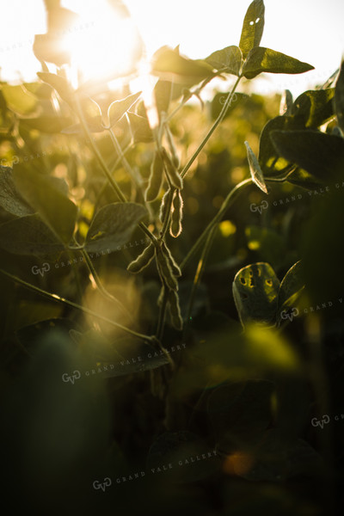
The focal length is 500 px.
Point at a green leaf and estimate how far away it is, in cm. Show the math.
Position in the image: (282, 458)
Edges: (240, 474), (319, 455)
Size in pixels = sqrt((319 - 240)^2 + (474 - 455)^2) = 81 px
Actual size ≈ 6.9 cm
Distance = focal length * actual size / size in pixels = 500 * 6.9 / 81 = 42.6 cm
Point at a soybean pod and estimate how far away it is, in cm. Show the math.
Position in the image: (176, 215)
Edges: (175, 237), (178, 190)
Size in pixels = sqrt((178 - 175)^2 + (237 - 190)^2) = 47 px
Actual size ≈ 4.0 cm
Distance = focal length * actual size / size in pixels = 500 * 4.0 / 47 = 42.6 cm
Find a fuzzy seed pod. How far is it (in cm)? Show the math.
Position in the image: (155, 178)
Edges: (150, 201), (159, 153)
Size in pixels = sqrt((159 - 150)^2 + (201 - 153)^2) = 49 px
Actual size ≈ 4.1 cm
Distance = focal length * actual size / size in pixels = 500 * 4.1 / 49 = 41.8 cm
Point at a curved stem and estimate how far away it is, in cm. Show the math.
Position in the image: (106, 168)
Edges: (75, 95), (154, 242)
Size in pixels = sqrt((154 - 75)^2 + (242 - 95)^2) = 167 px
Actual size ≈ 13.8 cm
Distance = focal length * actual size / size in pixels = 500 * 13.8 / 167 = 41.3 cm
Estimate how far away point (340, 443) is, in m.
0.471
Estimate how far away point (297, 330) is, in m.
0.553
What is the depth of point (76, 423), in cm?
41.1
